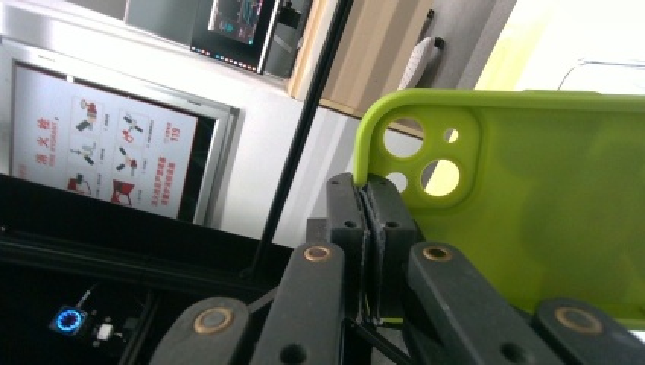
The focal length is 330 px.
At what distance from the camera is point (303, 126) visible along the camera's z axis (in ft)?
3.412

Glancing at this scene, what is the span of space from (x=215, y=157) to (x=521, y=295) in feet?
4.316

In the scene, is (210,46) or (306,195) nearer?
(306,195)

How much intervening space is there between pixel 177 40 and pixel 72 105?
0.740m

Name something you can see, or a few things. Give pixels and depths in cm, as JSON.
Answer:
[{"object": "lime-green phone case", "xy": [531, 206], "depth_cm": 9.2}]

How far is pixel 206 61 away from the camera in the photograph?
1392mm

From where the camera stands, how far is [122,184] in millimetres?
1300

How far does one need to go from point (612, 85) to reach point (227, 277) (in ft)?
4.034

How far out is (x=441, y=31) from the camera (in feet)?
5.794

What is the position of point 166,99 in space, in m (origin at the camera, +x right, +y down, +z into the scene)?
(-0.580, -0.304, 1.212)

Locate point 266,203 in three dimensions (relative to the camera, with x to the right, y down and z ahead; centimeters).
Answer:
(-24.4, 9.1, 142.3)

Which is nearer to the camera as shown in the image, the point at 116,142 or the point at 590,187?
the point at 590,187

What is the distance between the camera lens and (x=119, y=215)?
3.725 ft

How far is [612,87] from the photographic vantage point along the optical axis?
6.83 inches

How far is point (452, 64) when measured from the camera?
5.234 feet

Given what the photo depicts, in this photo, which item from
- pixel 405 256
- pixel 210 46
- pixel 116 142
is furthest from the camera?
pixel 210 46

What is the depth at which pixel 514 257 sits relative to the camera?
0.316 feet

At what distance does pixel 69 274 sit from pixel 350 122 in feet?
3.735
